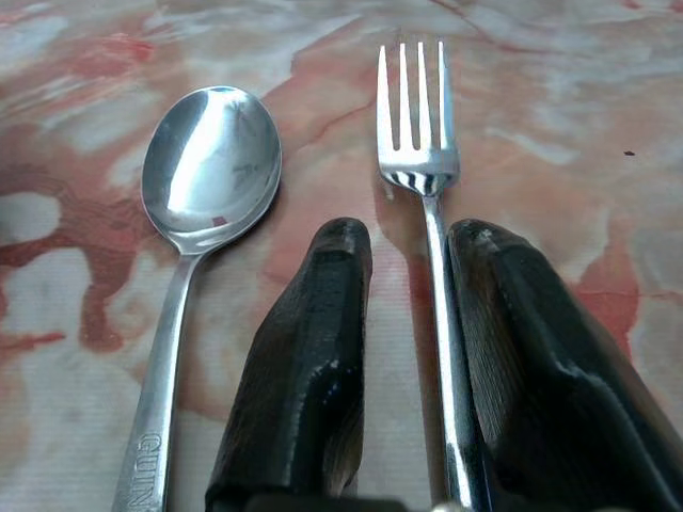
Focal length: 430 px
The distance between the lens and the fork located at (x=430, y=214) is 12 centimeters.
Point (x=137, y=490) is at a depth of 8 centimeters.
Measured from the camera, point (x=278, y=33) is 22 centimeters away.
As for point (x=236, y=411) and point (x=203, y=377), the farther away is point (x=203, y=377).
In camera coordinates, point (x=546, y=109) has a depth of 17 centimeters.
The camera sees point (x=626, y=232) at a depth of 12 centimeters.
Along the camera's viewing axis, point (x=515, y=265) is 8 centimeters out.
